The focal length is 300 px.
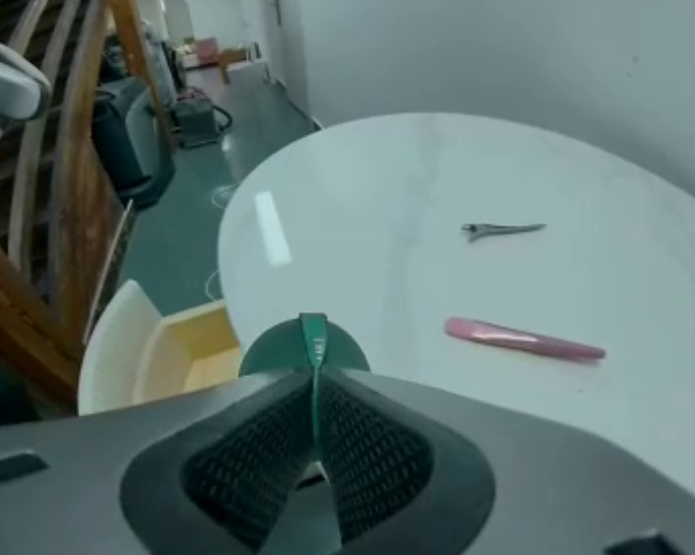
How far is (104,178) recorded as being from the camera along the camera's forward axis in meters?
1.19

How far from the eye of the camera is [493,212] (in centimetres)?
29.3

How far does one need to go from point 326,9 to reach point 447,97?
1.19m

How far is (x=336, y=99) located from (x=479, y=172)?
5.322ft

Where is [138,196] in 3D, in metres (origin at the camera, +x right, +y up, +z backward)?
(-1.214, 0.436, -1.500)

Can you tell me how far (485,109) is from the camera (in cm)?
66.8

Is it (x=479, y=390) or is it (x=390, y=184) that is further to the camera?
(x=390, y=184)

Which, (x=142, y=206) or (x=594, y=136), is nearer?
(x=594, y=136)

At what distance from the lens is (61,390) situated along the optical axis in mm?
596

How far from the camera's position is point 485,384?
0.598 ft

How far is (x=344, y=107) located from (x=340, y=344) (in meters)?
1.75

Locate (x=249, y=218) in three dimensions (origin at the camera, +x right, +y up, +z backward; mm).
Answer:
(-99, 58, -294)

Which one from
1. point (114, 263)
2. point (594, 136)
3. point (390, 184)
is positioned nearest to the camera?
point (390, 184)

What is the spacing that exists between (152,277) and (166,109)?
155.0 centimetres

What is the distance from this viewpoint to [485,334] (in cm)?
20.4

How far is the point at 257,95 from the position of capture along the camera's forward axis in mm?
3066

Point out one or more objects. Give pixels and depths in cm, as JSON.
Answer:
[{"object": "clip", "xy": [504, 231], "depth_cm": 27.2}]

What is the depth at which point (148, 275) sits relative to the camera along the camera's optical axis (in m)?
1.25
